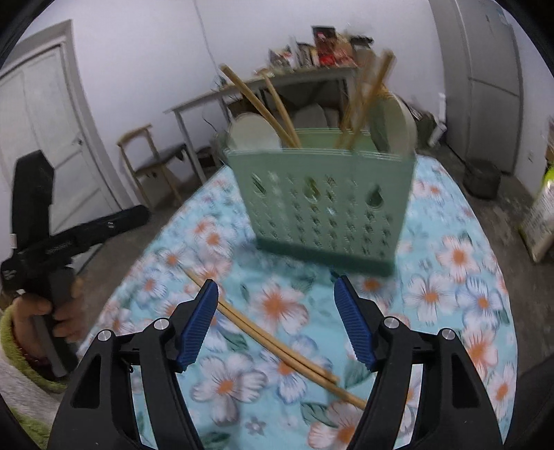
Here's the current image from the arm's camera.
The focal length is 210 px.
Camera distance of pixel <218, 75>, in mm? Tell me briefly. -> Relative to the camera, pixel <218, 75> sits at a depth of 2089 mm.
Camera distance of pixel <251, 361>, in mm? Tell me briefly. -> Relative to the camera, pixel <251, 361> sits at a depth of 173 mm.
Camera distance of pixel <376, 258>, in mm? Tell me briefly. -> Relative to the camera, pixel <376, 258> sits at a depth of 214 mm.
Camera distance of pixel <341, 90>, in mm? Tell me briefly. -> Relative to the camera, pixel <341, 90> sits at a depth of 1423 mm.
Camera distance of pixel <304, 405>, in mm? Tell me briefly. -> Relative to the camera, pixel <304, 405> sits at a depth of 134 mm.
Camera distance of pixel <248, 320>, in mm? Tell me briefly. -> Relative to the camera, pixel <248, 320> sits at a depth of 208 mm.
